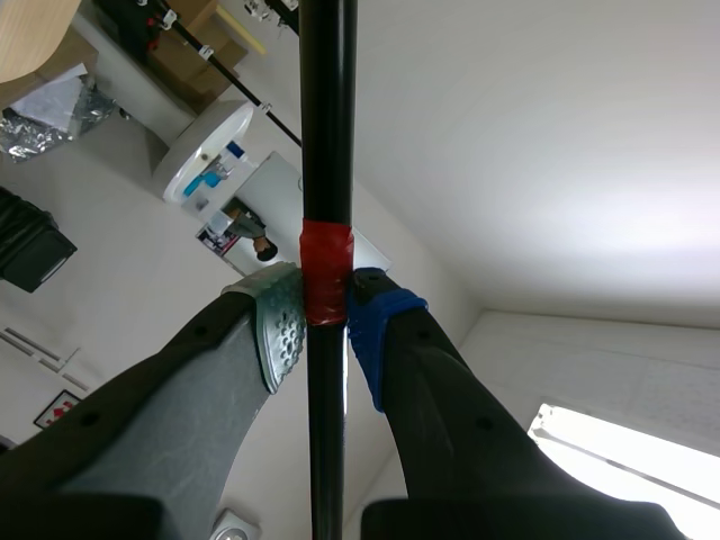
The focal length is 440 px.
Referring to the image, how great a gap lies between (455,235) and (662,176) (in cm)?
120.6

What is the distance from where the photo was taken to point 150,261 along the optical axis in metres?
2.206

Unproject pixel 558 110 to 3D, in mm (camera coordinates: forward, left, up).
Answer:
(1373, -601, 493)

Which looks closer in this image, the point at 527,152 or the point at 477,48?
the point at 477,48

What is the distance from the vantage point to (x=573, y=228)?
1.779 meters

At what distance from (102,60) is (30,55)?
1.727 meters

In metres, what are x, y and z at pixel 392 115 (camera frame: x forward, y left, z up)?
(1.935, -0.109, 0.670)

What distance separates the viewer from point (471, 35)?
1363mm

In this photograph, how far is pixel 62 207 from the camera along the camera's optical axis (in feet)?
6.656

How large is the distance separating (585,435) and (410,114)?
1.548 metres

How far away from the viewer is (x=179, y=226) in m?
2.263

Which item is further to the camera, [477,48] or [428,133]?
[428,133]

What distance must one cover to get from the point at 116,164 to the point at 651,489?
263.8 centimetres

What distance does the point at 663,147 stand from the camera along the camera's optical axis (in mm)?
1242

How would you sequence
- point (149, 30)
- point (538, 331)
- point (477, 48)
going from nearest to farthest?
point (477, 48), point (149, 30), point (538, 331)

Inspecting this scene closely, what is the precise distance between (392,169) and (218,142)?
86.3cm

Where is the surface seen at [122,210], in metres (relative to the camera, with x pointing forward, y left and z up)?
(2.143, 1.203, 0.278)

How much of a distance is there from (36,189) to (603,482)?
2.701 m

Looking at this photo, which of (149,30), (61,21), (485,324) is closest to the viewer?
(61,21)

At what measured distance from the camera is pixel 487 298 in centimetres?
283.3

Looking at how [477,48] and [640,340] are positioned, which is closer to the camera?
[477,48]

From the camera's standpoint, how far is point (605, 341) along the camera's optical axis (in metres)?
2.082

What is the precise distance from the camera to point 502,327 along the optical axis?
2.743m
